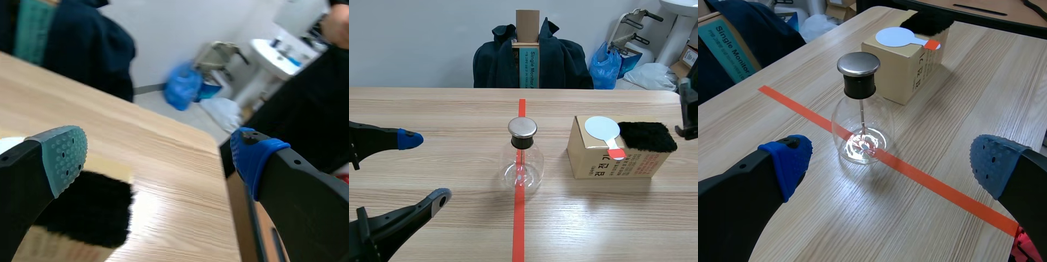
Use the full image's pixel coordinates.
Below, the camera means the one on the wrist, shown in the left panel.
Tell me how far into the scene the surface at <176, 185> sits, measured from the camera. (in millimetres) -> about 458 millimetres
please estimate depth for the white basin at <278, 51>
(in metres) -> about 2.278 metres
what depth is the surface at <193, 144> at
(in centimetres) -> about 57.8 centimetres
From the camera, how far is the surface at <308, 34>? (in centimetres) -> about 231.9 centimetres
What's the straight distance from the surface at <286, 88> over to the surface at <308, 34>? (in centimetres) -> about 194.2 centimetres
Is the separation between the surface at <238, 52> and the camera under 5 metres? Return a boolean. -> true
